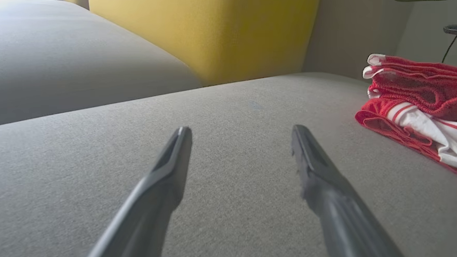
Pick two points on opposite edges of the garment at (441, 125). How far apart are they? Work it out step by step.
Actual size ≈ 10.8 cm
Endpoints: (434, 160), (455, 66)
Size in pixels = √((455 − 434)² + (160 − 66)²) = 96 px
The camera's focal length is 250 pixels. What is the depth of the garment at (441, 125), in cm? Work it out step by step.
Distance from the camera = focal length × actual size / size in pixels = 250 × 10.8 / 96 = 28.1 cm
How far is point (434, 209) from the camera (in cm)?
20.4
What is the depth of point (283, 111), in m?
0.32
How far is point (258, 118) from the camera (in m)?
0.30
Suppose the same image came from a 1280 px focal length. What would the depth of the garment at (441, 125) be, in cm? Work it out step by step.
Distance from the camera = focal length × actual size / size in pixels = 1280 × 10.8 / 96 = 144.0 cm
